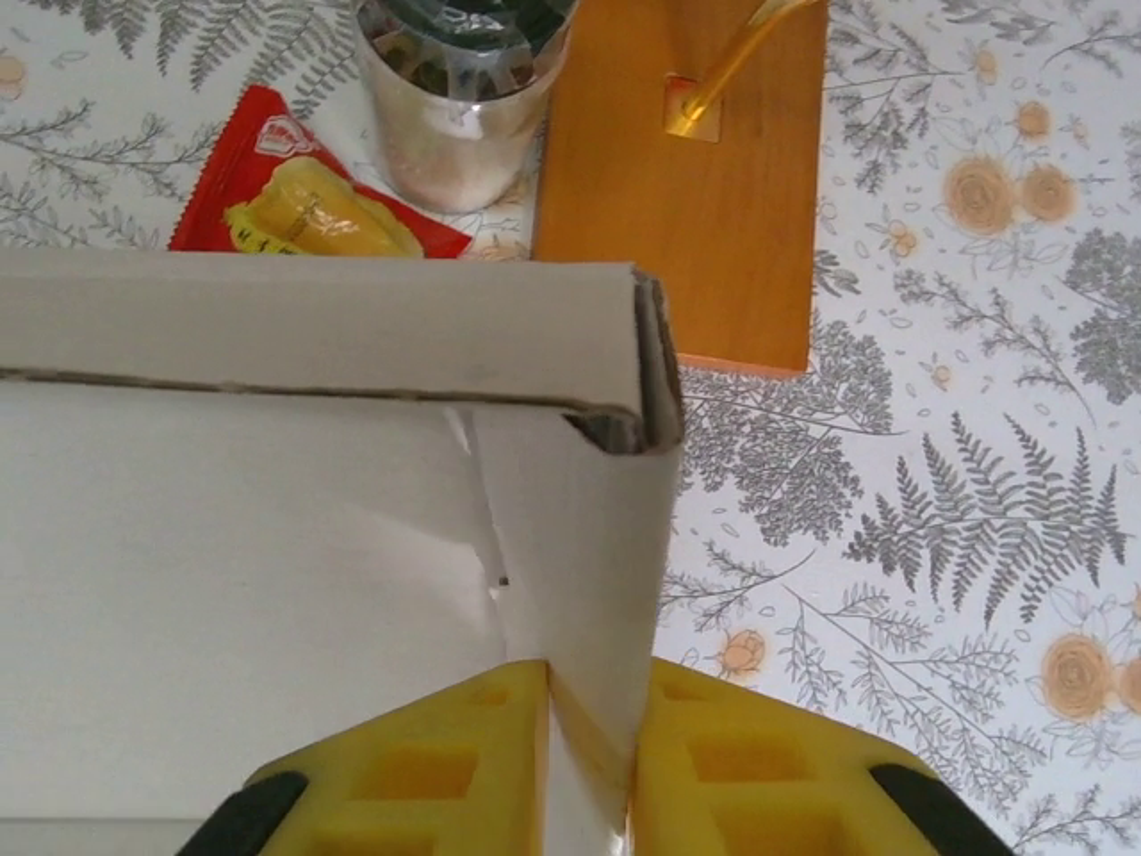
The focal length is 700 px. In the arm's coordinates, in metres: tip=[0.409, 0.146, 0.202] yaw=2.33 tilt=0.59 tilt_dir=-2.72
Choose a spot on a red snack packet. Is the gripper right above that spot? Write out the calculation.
Red snack packet: pixel (275, 191)
Where the gripper would land: (476, 575)
Offset right in the image ~ -0.072 m
Offset up in the image ~ 0.135 m
Image right, in the arm's axes = (cos(yaw), sin(yaw)) = (cos(2.33), sin(2.33)) = (-0.688, 0.725)
Image up, in the arm's axes = (-sin(yaw), cos(yaw)) = (-0.725, -0.688)
Move = offset right * image right + offset up * image up = -0.072 * (-0.688, 0.725) + 0.135 * (-0.725, -0.688) = (-0.048, -0.145) m
New position = tip + move = (0.409, 0.146) + (-0.048, -0.145) = (0.361, 0.001) m
Distance to move = sqrt((-0.048)**2 + (-0.145)**2) = 0.153 m
Lined up (within 0.02 m)? 0.153 >= 0.02, so no
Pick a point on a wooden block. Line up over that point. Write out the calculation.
Wooden block: pixel (715, 218)
Where the gripper would land: (476, 575)
Offset right in the image ~ 0.097 m
Offset up in the image ~ 0.144 m
Image right, in the arm's axes = (cos(yaw), sin(yaw)) = (cos(2.33), sin(2.33)) = (-0.688, 0.725)
Image up, in the arm's axes = (-sin(yaw), cos(yaw)) = (-0.725, -0.688)
Move = offset right * image right + offset up * image up = 0.097 * (-0.688, 0.725) + 0.144 * (-0.725, -0.688) = (-0.171, -0.029) m
New position = tip + move = (0.409, 0.146) + (-0.171, -0.029) = (0.238, 0.117) m
Distance to move = sqrt((-0.171)**2 + (-0.029)**2) = 0.173 m
Lined up to begin with (within 0.02 m)? 0.173 >= 0.02, so no
